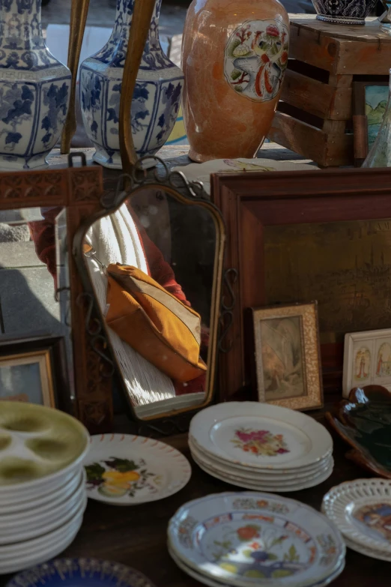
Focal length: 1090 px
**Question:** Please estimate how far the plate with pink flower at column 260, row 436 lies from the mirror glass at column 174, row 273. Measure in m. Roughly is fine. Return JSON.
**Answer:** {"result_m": 0.3}

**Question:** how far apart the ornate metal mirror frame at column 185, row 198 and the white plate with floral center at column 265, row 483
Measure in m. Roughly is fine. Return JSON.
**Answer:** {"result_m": 0.5}

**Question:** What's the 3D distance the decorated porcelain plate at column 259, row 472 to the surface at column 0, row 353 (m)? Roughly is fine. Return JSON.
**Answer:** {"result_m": 0.4}

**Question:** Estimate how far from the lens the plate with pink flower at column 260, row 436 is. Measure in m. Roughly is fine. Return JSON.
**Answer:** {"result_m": 1.7}

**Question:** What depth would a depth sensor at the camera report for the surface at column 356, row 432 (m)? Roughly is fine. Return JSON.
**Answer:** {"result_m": 1.8}

